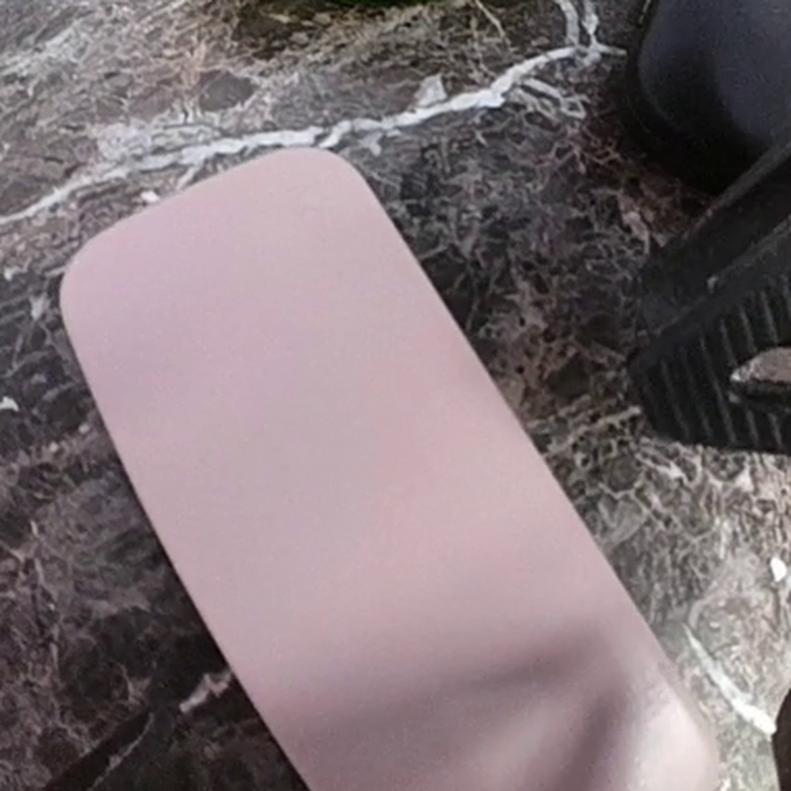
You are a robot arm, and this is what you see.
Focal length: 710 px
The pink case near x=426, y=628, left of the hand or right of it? Looks like left.
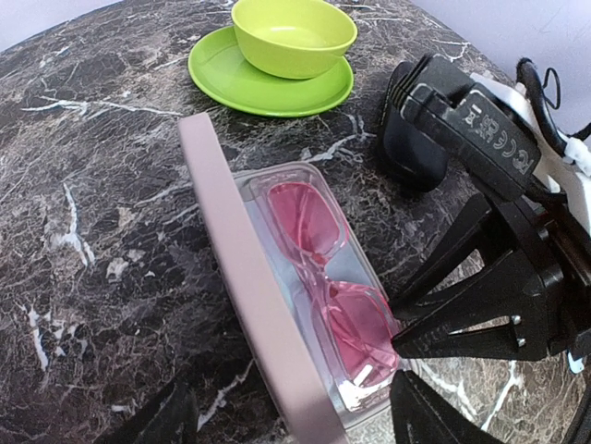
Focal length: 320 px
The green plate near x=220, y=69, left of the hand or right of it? Looks like left.
